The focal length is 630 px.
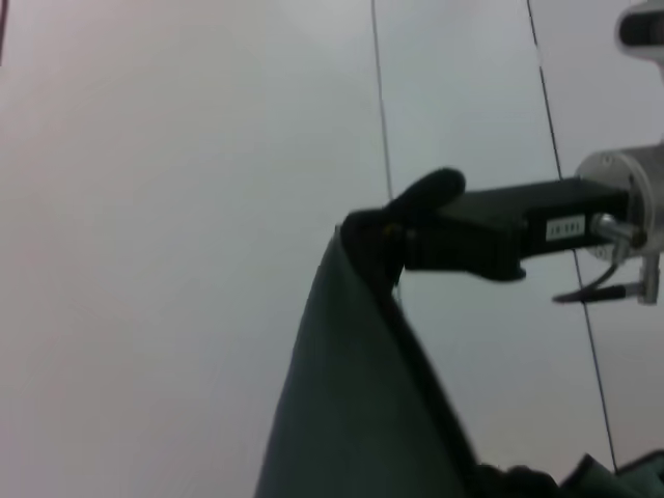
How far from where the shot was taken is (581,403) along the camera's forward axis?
714 mm

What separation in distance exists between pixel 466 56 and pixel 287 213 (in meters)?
0.340

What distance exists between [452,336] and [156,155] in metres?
0.349

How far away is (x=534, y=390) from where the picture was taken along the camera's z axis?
0.686m

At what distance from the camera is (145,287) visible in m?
0.501

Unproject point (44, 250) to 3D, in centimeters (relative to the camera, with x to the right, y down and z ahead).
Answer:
(-20.9, -0.1, 47.4)

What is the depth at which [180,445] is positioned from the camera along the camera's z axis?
1.572ft

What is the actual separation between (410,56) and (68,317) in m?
0.466

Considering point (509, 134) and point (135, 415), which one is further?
point (509, 134)

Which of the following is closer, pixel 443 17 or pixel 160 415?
pixel 160 415

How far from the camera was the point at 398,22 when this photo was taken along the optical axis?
728mm

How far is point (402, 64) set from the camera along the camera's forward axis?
0.709 m

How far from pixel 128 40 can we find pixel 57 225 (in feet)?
0.593

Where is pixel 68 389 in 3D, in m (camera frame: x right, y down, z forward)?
(-0.183, 0.099, 0.456)

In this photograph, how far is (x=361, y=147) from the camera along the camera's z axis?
64.2 cm

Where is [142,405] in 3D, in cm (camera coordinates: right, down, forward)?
(-13.6, 11.5, 47.5)

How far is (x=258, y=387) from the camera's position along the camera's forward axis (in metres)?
0.517

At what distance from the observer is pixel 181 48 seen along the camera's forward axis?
579 mm

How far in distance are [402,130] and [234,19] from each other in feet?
0.671

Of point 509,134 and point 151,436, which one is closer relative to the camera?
point 151,436

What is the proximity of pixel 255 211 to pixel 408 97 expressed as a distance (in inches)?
9.59
